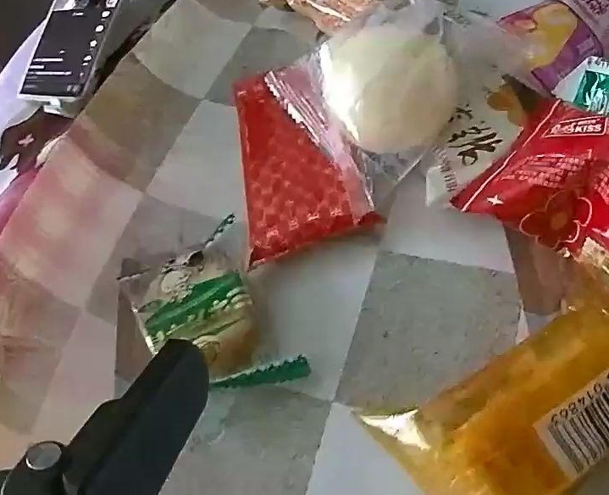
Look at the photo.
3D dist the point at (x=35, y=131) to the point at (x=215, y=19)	14.6 cm
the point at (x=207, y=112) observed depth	27.6 cm
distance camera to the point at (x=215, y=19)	30.8 cm
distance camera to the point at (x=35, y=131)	32.0 cm
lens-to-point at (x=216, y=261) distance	20.9 cm
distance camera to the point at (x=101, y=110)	25.1 cm
